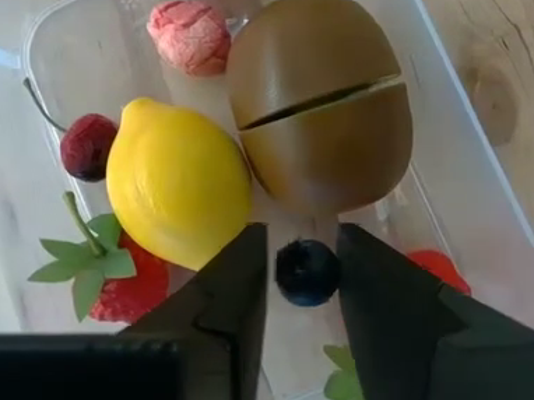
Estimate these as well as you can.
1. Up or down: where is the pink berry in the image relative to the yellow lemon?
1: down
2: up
2: up
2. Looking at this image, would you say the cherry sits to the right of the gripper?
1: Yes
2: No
2: No
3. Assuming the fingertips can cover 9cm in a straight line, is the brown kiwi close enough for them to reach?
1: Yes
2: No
1: Yes
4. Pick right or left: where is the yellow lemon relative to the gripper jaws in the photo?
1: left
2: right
1: left
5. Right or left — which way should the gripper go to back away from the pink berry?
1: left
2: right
2: right
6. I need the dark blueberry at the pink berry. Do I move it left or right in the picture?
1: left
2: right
1: left
